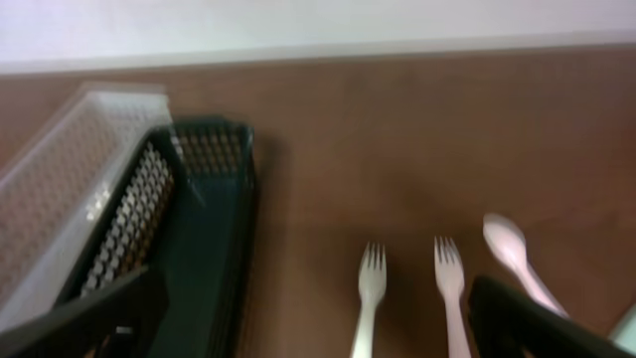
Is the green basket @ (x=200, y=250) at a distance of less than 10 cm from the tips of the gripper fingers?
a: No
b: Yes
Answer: a
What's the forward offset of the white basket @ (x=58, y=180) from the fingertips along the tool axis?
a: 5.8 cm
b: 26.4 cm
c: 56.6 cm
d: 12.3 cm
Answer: b
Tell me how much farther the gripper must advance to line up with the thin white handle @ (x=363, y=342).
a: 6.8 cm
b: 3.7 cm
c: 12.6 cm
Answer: c
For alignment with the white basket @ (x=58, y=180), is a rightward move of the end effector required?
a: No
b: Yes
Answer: a
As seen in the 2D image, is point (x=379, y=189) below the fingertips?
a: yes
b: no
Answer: b
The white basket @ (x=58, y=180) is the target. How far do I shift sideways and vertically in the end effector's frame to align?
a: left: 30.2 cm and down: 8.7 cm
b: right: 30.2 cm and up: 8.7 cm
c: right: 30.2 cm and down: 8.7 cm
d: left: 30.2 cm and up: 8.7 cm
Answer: a
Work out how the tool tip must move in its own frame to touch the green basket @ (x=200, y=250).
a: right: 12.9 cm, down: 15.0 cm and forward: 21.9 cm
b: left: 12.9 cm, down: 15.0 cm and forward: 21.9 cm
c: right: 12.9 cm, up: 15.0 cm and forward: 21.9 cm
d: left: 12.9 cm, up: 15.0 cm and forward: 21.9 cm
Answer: b
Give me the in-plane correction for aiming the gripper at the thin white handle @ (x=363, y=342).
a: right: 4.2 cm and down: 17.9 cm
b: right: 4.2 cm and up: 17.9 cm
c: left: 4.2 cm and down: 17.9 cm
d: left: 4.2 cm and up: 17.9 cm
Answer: a
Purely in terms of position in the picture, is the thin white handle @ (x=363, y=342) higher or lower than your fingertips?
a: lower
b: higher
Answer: a
